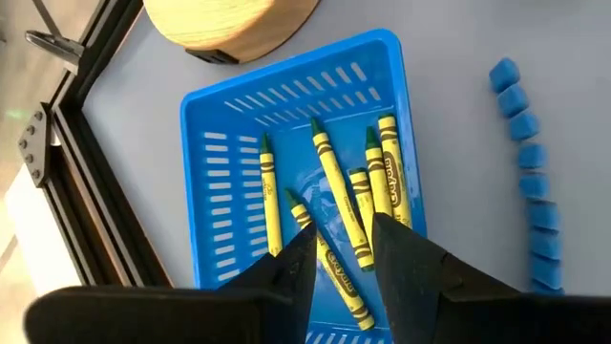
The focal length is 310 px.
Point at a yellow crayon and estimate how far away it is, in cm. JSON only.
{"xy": [357, 237], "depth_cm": 16.8}
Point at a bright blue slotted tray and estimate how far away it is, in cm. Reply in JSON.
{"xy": [340, 85], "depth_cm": 14.7}
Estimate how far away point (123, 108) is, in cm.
27.5
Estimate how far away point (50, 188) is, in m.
0.302
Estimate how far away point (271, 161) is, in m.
0.196
